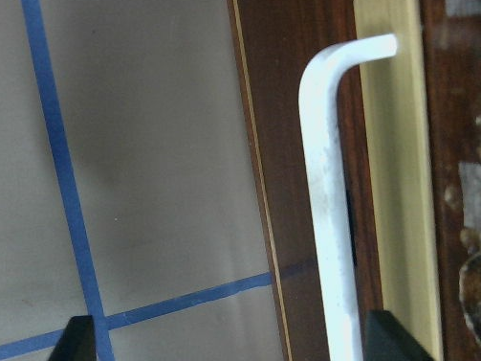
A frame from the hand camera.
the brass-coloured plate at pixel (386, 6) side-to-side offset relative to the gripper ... 51 millimetres to the right
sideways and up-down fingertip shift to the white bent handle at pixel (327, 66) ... 30 millimetres to the right, then 90 millimetres up
